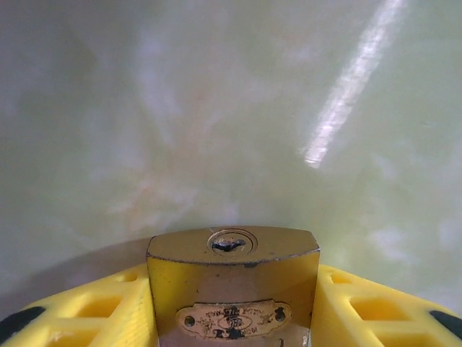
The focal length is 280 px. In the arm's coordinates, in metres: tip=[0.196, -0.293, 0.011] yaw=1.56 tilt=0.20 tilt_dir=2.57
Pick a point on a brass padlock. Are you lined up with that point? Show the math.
Brass padlock: at (232, 288)
Where the gripper would land: (234, 262)
Gap right in the image: about -0.003 m
Gap up in the image: about 0.007 m (measured in the arm's xy plane; from this camera angle, the point appears below the landing spot)
Image right, in the arm's axes = (cos(yaw), sin(yaw)) = (cos(1.56), sin(1.56)) = (0.011, 1.000)
Image up, in the arm's axes = (-sin(yaw), cos(yaw)) = (-1.000, 0.011)
Move = gap right * image right + gap up * image up = -0.003 * (0.011, 1.000) + 0.007 * (-1.000, 0.011) = (-0.007, -0.003) m
New position = tip + move = (0.196, -0.293) + (-0.007, -0.003) = (0.189, -0.296) m
Length of the move = sqrt((-0.007)^2 + (-0.003)^2) = 0.008 m
Lined up (within 0.02 m)? 0.008 < 0.02, so yes
